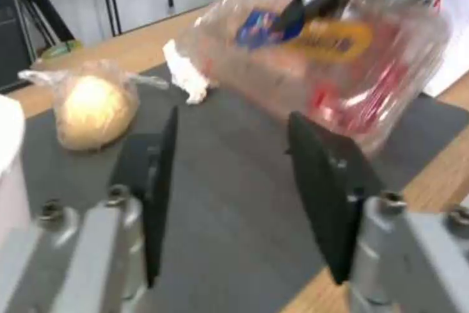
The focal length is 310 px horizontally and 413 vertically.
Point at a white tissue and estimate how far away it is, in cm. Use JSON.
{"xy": [188, 78], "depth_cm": 40.0}
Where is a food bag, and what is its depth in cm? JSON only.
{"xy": [94, 94], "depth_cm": 33.9}
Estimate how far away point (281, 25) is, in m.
0.25
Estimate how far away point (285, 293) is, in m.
0.20
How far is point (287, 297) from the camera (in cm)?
19.4
